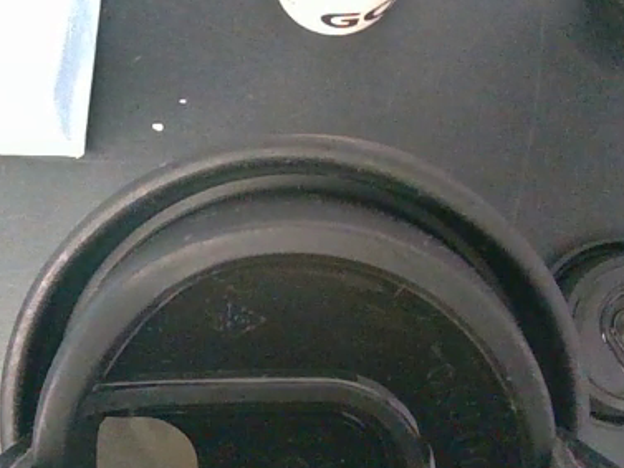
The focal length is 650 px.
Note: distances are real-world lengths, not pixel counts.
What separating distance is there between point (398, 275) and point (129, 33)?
0.272m

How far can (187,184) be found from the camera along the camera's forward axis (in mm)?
92

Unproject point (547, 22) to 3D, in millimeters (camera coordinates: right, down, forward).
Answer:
(116, -105, 326)

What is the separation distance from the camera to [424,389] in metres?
0.091

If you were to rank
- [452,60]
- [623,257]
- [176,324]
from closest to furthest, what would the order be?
[176,324] < [623,257] < [452,60]

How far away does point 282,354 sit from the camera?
0.090 m

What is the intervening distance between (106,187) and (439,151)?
0.161 metres

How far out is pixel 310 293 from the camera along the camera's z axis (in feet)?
0.287

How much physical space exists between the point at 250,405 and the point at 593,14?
1.020 ft

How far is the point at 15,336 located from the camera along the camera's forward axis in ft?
0.306

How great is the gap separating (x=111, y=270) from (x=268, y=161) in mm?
27

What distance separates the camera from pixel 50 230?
0.302m

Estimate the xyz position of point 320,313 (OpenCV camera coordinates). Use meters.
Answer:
(0.001, 0.011, 0.088)

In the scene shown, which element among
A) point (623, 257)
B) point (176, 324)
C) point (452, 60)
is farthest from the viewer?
point (452, 60)

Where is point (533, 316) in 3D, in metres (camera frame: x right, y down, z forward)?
(0.033, 0.012, 0.098)

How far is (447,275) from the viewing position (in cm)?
8.5

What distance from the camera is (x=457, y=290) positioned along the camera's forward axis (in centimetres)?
8.5

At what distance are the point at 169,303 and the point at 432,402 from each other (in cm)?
3.9

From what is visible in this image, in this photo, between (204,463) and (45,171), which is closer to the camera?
(204,463)

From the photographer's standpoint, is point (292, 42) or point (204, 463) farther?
point (292, 42)

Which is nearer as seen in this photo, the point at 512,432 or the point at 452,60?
the point at 512,432

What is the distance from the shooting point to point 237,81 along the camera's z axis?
31.5 centimetres

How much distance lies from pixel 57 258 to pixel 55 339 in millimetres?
13
